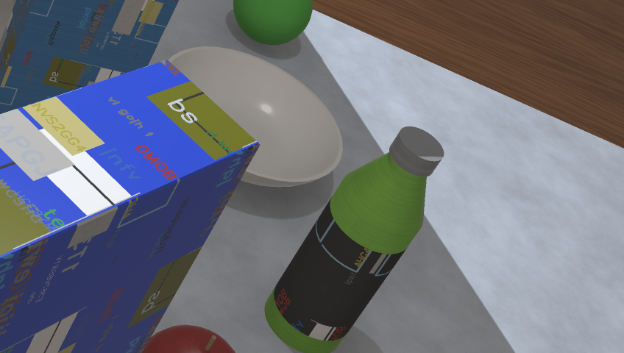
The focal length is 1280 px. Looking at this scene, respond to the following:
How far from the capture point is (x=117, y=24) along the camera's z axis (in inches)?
31.31

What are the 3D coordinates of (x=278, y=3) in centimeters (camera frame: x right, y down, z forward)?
(-2.7, -14.1, 103.8)

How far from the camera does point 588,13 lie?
10.302ft

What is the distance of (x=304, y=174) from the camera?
94.4 cm

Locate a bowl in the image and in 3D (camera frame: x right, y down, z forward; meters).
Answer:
[268,114], at (-0.034, -0.048, 0.994)

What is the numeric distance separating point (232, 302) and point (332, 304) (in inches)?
2.81

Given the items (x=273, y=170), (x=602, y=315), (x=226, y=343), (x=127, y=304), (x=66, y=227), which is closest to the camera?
(x=66, y=227)

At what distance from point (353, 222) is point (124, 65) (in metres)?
0.18

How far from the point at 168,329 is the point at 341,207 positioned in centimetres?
13.2

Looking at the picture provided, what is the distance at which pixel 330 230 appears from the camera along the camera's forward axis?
2.556 ft

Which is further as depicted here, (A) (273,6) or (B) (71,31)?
(A) (273,6)

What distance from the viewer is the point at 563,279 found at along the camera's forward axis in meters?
1.02

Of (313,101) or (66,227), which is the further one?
(313,101)

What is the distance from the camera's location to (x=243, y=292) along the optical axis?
0.84 m

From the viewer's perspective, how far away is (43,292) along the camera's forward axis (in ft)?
1.61

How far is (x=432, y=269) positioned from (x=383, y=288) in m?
0.06

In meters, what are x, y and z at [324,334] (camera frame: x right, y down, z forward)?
(0.008, 0.101, 0.816)

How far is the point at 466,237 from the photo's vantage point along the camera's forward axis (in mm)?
1007
